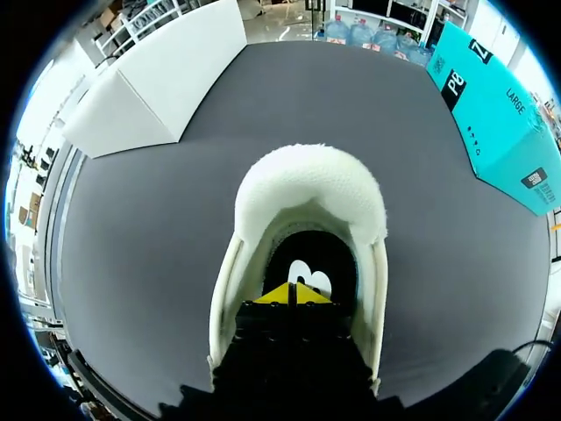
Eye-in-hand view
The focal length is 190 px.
How far is the surface at column 346, row 92 from where the picture was taken in m?
Answer:
Approx. 0.200 m.
Estimate the real-world distance between the surface at column 212, row 118 and the surface at column 195, row 246. I need it in m.
Answer:
Approx. 0.163 m.
Please report the distance between the lens and the surface at column 391, row 324. I need it in m.
Answer:
Approx. 0.128 m.
Between the surface at column 224, row 285 and the surface at column 195, row 246, what's closest to the camera?
Answer:
The surface at column 224, row 285.
Can you estimate how far the surface at column 152, row 278 is from the surface at column 346, row 92 in m?
Answer:
Approx. 0.330 m.
